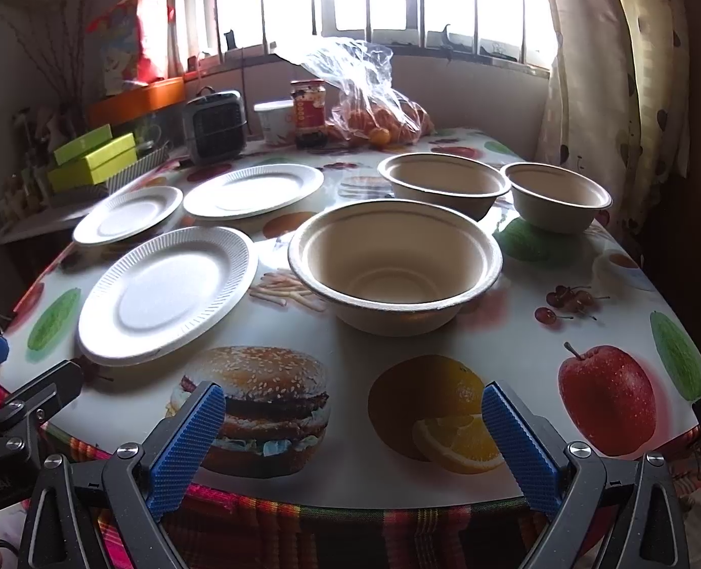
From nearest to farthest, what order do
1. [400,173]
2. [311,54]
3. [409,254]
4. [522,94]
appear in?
1. [409,254]
2. [400,173]
3. [311,54]
4. [522,94]

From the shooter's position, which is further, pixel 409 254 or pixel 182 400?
pixel 409 254

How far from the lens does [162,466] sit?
59 mm

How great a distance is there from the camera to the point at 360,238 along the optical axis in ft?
0.769

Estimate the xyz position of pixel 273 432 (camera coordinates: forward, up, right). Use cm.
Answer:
(13.9, -7.4, -3.8)

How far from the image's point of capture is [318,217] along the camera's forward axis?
0.218 meters

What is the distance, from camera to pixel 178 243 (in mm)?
279

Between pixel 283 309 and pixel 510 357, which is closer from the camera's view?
pixel 510 357

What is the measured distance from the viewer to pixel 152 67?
56.1 centimetres

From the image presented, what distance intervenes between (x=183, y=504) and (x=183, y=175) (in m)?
0.542

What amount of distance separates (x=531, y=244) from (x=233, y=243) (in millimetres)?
281

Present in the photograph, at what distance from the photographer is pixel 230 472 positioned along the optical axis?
0.122 meters

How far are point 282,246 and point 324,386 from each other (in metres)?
0.148

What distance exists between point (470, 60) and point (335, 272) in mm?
767

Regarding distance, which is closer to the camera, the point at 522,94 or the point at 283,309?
the point at 283,309

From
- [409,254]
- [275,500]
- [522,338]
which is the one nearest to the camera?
[275,500]

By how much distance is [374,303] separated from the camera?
0.465 ft

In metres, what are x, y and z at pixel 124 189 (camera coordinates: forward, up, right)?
(0.522, 0.211, -0.489)

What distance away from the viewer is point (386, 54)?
529mm

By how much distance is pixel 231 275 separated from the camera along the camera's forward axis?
0.231 m

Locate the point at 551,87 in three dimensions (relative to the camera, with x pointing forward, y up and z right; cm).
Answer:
(55.5, 51.3, 51.3)

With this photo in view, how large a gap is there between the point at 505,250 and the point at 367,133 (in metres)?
0.383

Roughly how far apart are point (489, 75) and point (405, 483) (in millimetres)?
882
